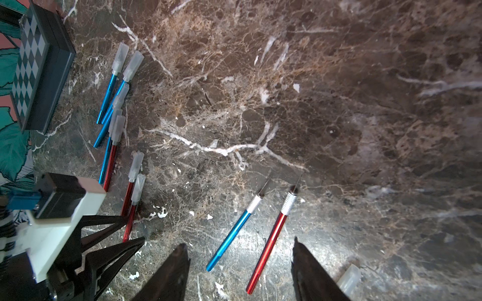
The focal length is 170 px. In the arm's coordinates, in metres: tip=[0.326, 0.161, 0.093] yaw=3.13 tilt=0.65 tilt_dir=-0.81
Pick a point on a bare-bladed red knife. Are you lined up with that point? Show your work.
Bare-bladed red knife: at (271, 239)
Spot straight below the gripper: (278, 208)
Gap right in the image ≈ -0.005 m
Gap up in the image ≈ -0.028 m
Image right, in the arm's axes = (cos(yaw), sin(yaw)) = (cos(3.13), sin(3.13)) = (-1.000, 0.012)
Image up, in the arm's axes = (-sin(yaw), cos(yaw)) = (-0.012, -1.000)
Move = gap right * image right + gap up * image up = -0.005 * (-1.000, 0.012) + (-0.028) * (-0.012, -1.000) = (0.005, 0.028) m
Target = tip + move = (0.326, 0.161) + (0.005, 0.028) = (0.331, 0.189) m
Length of the move = sqrt(0.005^2 + 0.028^2) = 0.028 m
Lined up (within 0.02 m)? 0.028 >= 0.02, so no
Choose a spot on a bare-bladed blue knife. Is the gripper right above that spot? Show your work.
Bare-bladed blue knife: at (229, 237)
Spot straight below the gripper: (278, 208)
Gap right in the image ≈ -0.053 m
Gap up in the image ≈ -0.037 m
Image right, in the arm's axes = (cos(yaw), sin(yaw)) = (cos(3.13), sin(3.13)) = (-1.000, 0.012)
Image up, in the arm's axes = (-sin(yaw), cos(yaw)) = (-0.012, -1.000)
Move = gap right * image right + gap up * image up = -0.053 * (-1.000, 0.012) + (-0.037) * (-0.012, -1.000) = (0.053, 0.036) m
Target = tip + move = (0.326, 0.161) + (0.053, 0.036) = (0.379, 0.197) m
Length of the move = sqrt(0.053^2 + 0.036^2) = 0.064 m
Lined up (within 0.02 m)? 0.064 >= 0.02, so no
